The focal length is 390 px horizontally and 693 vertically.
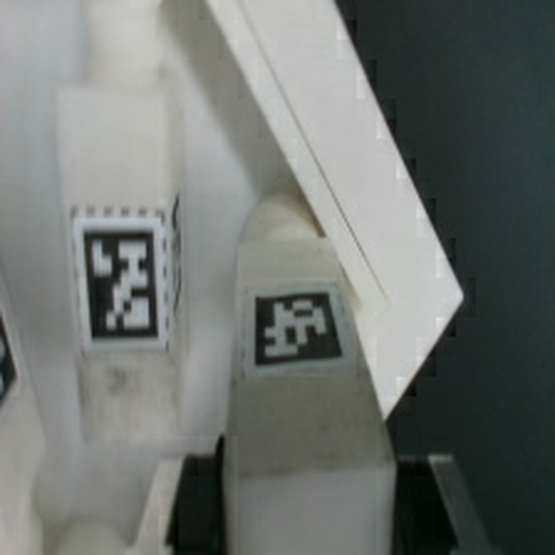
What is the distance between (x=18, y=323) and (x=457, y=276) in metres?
0.180

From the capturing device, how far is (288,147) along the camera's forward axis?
0.124m

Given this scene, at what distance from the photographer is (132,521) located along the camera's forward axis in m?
0.174

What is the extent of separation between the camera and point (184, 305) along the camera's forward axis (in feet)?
0.491

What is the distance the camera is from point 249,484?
2.54 inches

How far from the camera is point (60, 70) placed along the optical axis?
135 mm

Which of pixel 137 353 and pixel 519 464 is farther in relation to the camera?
pixel 519 464

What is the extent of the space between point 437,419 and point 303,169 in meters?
0.108

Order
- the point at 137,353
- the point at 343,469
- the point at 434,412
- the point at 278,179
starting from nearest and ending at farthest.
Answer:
the point at 343,469 → the point at 137,353 → the point at 278,179 → the point at 434,412

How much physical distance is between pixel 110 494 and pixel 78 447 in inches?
0.71

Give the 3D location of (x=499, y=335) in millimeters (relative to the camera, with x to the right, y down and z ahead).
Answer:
(101, 16, 182)

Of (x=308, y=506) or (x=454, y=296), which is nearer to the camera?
(x=308, y=506)

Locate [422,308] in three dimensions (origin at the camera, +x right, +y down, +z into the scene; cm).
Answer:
(5.1, 0.7, 14.1)

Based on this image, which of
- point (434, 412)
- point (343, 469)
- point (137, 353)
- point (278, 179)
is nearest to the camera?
point (343, 469)

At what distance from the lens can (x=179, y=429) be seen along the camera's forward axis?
0.168m

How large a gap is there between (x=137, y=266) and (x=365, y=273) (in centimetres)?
7.5

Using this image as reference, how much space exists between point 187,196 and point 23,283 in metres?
0.064

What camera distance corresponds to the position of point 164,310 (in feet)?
0.413

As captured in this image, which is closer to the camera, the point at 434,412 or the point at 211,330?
the point at 211,330

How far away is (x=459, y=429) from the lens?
0.190m

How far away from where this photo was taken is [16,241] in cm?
14.5

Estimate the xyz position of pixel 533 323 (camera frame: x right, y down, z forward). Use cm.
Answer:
(11.8, 1.3, 18.3)

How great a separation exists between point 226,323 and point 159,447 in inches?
1.70
